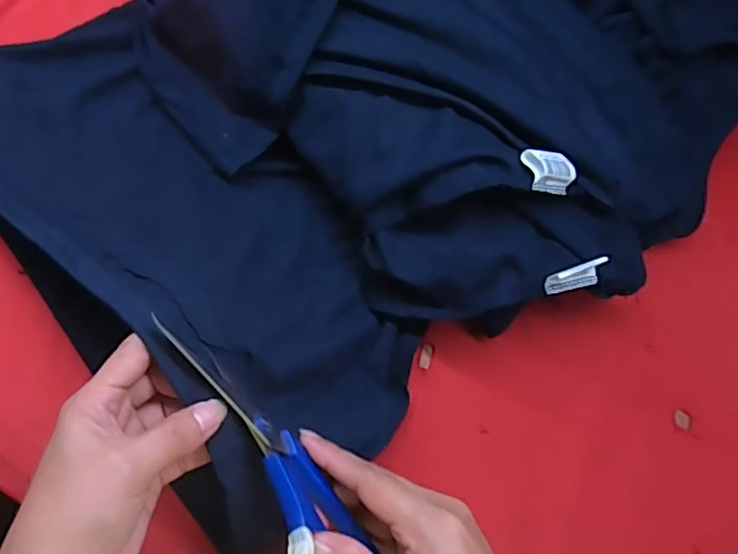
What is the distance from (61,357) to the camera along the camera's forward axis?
0.39 m

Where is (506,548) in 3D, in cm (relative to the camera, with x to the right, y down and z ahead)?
(8.4, 17.5, 42.7)

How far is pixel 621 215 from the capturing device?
1.363 feet

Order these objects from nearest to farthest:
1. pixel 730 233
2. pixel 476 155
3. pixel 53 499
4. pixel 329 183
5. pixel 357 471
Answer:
pixel 53 499 < pixel 357 471 < pixel 476 155 < pixel 329 183 < pixel 730 233

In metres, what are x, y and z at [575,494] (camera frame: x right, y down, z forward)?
(0.134, 0.143, 0.444)

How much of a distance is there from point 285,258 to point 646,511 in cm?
30.1

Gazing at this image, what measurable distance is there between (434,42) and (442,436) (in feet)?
0.91

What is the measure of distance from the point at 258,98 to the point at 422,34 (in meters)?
0.13

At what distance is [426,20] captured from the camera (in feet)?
1.25

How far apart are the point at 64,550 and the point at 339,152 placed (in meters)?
0.28

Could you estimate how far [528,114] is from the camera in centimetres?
37.9

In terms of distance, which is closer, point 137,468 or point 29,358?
point 137,468

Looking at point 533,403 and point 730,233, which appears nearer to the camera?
point 533,403

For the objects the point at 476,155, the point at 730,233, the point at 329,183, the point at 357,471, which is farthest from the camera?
the point at 730,233

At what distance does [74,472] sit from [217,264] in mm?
144

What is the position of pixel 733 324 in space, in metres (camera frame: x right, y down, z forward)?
(0.273, 0.030, 0.504)

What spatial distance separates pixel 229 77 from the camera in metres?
0.42

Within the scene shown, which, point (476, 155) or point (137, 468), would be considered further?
point (476, 155)

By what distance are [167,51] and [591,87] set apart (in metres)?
0.33

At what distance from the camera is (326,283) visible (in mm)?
423

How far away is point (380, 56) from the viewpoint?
15.02 inches

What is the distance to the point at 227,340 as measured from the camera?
320mm

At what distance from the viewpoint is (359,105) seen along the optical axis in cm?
38.6
